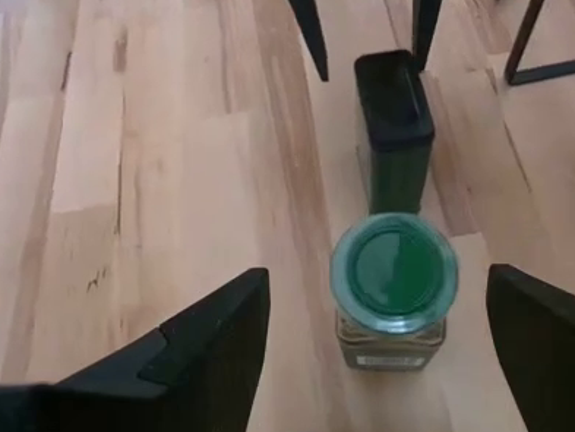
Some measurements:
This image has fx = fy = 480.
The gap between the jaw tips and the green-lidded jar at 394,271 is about 5.8 cm.
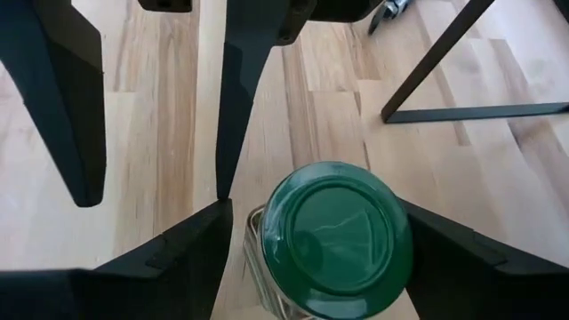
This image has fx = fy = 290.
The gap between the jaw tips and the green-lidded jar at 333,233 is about 2.9 cm.
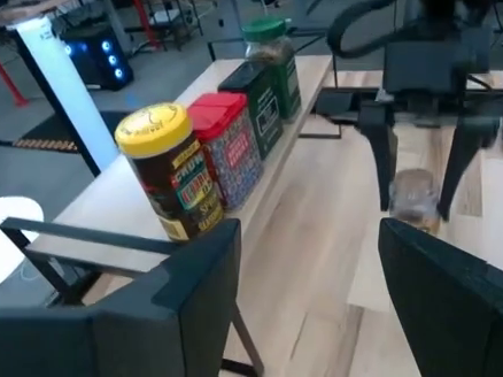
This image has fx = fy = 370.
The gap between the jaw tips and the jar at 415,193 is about 22.1 cm.
